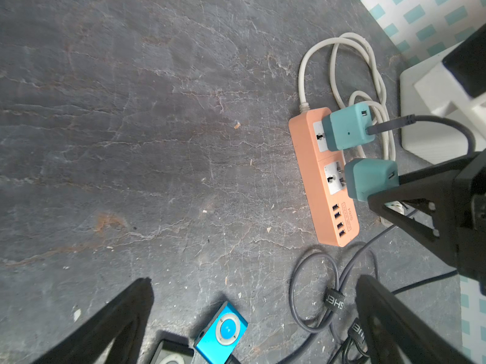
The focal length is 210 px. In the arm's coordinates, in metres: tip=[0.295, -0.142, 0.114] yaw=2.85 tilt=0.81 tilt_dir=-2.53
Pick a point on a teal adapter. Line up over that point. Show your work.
Teal adapter: at (345, 125)
Spot straight below the gripper: (187, 251)
Offset right in the image ≈ 0.147 m
Offset up in the image ≈ 0.118 m
Image right, in the arm's axes = (cos(yaw), sin(yaw)) = (cos(2.85), sin(2.85)) = (-0.958, 0.287)
Image up, in the arm's axes = (-sin(yaw), cos(yaw)) = (-0.287, -0.958)
Move = offset right × image right + offset up × image up = 0.147 × (-0.958, 0.287) + 0.118 × (-0.287, -0.958) = (-0.175, -0.071) m
New position = tip + move = (0.295, -0.142) + (-0.175, -0.071) = (0.120, -0.213) m
Distance to move = √((-0.175)² + (-0.071)²) = 0.189 m
Lined up before the move (within 0.02 m)? 0.189 ≥ 0.02, so no
